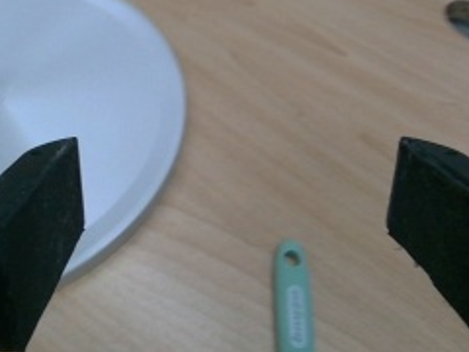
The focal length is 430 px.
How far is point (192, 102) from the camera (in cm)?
23.9
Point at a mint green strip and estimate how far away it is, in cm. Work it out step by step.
Location: (292, 280)
Edges: (277, 306), (312, 304)
Apparent span = sqrt((312 - 277)**2 + (306 - 304)**2) = 35 px
Physical span ~ 1.5 cm
Distance = focal length * physical span / apparent span = 430 * 1.5 / 35 = 18.4 cm
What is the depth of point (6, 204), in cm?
6.9
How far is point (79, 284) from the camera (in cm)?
17.7
